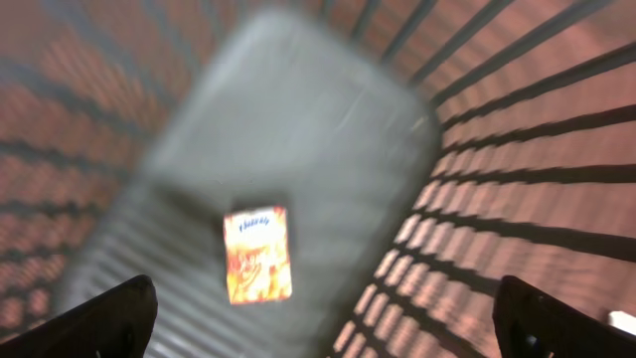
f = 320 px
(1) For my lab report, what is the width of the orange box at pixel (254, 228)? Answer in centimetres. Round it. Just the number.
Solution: 5
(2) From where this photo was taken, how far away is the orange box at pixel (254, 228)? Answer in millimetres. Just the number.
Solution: 273
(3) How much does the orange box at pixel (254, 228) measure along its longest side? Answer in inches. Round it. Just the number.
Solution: 3
